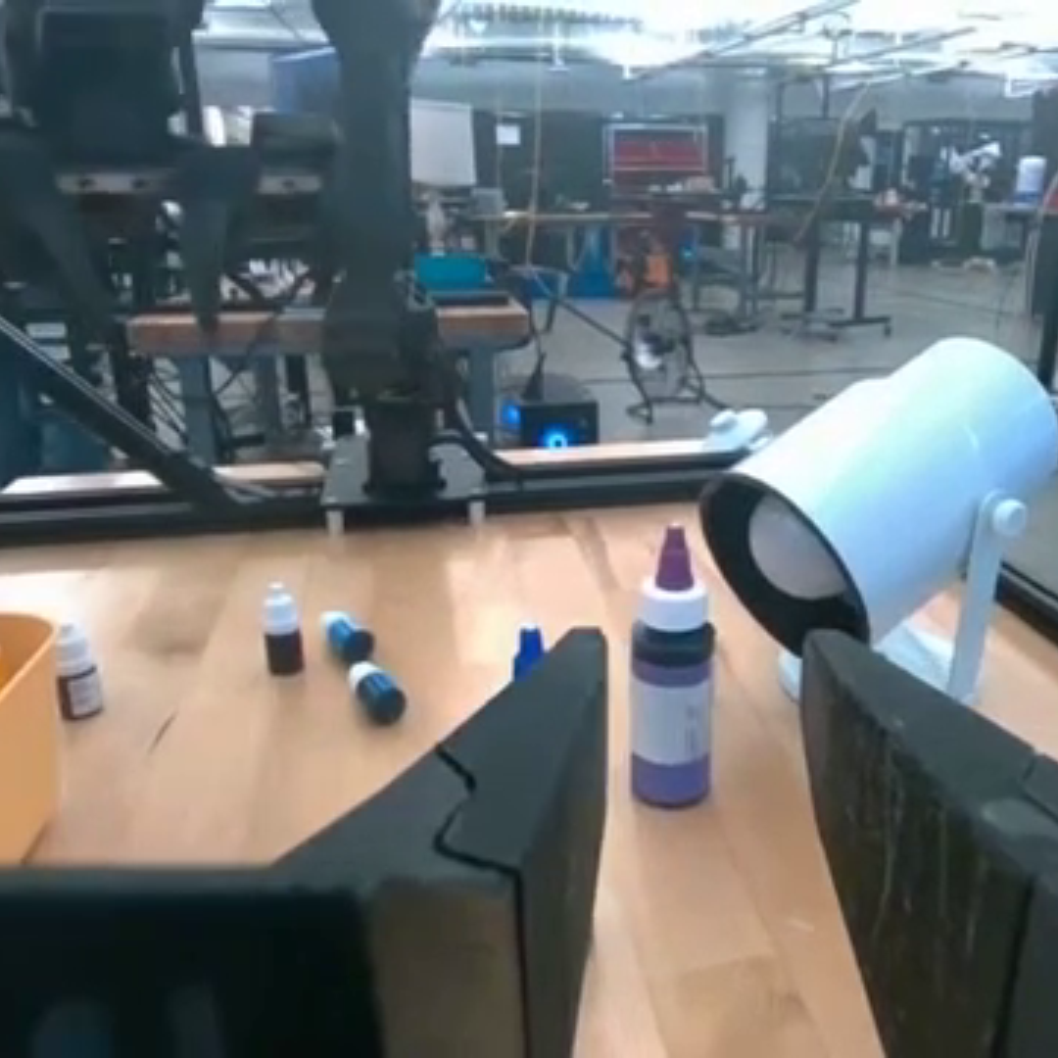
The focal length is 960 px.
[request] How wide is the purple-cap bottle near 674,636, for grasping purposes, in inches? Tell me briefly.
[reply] My estimate is 1.2 inches.
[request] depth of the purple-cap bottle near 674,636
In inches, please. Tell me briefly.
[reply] Looks like 14.9 inches.
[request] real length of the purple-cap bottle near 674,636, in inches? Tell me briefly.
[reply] 4.6 inches or so.
